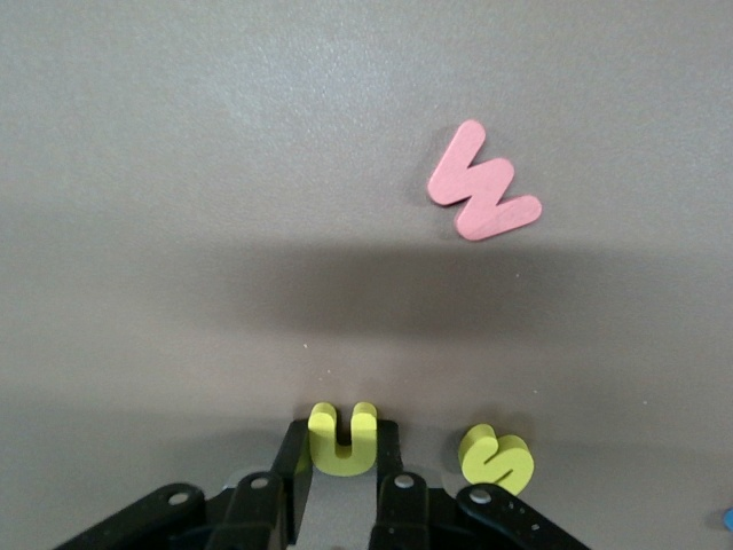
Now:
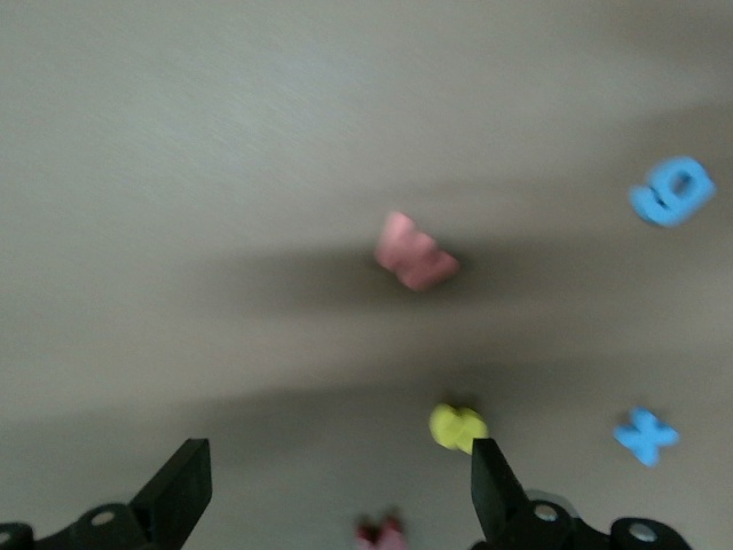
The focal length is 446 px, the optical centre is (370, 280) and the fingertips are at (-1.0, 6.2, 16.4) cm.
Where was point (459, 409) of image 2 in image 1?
[502, 438]
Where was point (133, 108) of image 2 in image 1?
out of view
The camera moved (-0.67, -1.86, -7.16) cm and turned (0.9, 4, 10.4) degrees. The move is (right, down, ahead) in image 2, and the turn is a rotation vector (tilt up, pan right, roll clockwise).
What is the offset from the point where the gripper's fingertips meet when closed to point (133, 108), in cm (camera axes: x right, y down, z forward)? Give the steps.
In image 1: out of view, so can't triangulate
Depth by eye ≈ 18.7 cm
Right of the camera ≈ -10.1 cm
Down from the camera ≈ -7.3 cm
From the fingertips = (right, down, depth) − fingertips = (-10.1, -7.3, 18.7) − (-1.0, 6.2, 16.4) = (-9.1, -13.5, 2.3) cm
Would closing now pinch that exact spot? no
